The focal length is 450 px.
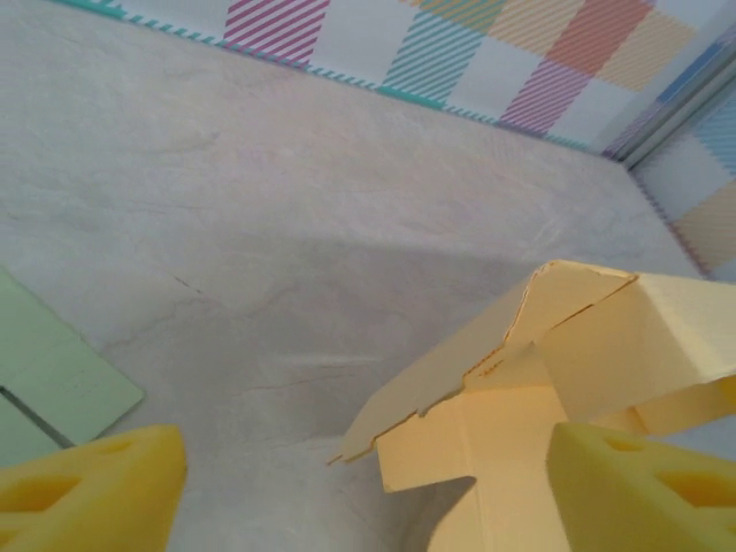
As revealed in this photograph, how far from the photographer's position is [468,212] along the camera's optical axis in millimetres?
418

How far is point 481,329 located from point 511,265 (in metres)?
0.279

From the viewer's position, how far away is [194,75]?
1.214ft

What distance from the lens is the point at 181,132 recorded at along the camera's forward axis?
0.326 metres

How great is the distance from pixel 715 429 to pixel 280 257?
1.287 feet

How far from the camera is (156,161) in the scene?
0.302 metres

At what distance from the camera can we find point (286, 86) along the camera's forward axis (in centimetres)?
41.5

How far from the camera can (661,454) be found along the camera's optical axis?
0.074 m

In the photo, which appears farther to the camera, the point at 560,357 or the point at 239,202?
the point at 239,202

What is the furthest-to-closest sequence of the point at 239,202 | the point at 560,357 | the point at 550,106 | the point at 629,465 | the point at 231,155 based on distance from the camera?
the point at 550,106 > the point at 231,155 > the point at 239,202 > the point at 560,357 > the point at 629,465

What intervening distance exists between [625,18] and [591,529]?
0.604 m

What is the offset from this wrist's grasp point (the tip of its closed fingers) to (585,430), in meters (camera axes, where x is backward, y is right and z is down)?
(0.010, 0.041, -0.007)

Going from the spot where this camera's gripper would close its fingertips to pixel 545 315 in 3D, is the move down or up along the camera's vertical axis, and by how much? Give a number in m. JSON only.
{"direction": "up", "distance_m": 0.022}

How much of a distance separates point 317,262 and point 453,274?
115 millimetres

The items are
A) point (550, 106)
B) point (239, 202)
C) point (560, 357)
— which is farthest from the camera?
point (550, 106)

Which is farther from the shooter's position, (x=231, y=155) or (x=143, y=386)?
(x=231, y=155)

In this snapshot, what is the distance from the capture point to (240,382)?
0.239m

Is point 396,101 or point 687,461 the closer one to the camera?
point 687,461

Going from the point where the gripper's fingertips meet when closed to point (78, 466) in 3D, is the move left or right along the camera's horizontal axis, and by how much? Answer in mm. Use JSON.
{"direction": "left", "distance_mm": 47}

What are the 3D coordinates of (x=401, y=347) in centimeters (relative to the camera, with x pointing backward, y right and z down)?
(-29.6, 2.6, 4.6)

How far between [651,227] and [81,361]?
2.038 feet

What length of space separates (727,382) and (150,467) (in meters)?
0.286

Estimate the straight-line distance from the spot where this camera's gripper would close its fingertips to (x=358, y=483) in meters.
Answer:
0.157

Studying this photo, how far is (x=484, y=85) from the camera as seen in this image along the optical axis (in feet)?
1.774

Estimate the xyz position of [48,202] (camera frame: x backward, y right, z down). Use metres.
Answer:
(-0.252, -0.177, -0.042)

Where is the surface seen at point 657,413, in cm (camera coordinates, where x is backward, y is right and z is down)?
(-27.9, 18.4, 8.5)

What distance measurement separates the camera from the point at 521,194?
47.7 cm
